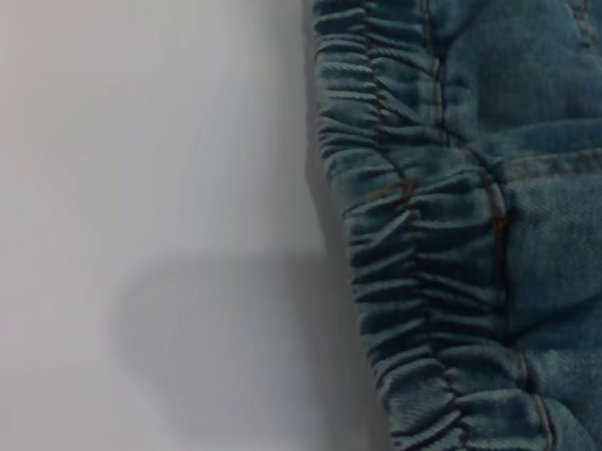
**Point (159, 416) — depth?
A) 20 centimetres
B) 72 centimetres
C) 136 centimetres
D) 38 centimetres**
A)

**Measure how far point (247, 248) and point (55, 105) are from each other.
A) 2 centimetres
B) 17 centimetres
C) 8 centimetres
D) 4 centimetres**
C)

**Give the depth of point (494, 27) relative to the camera.
A) 25 centimetres
B) 12 centimetres**
A)

**If I'm looking through this camera, how far away is point (569, 173)?
A) 11 centimetres
B) 22 centimetres**
B)

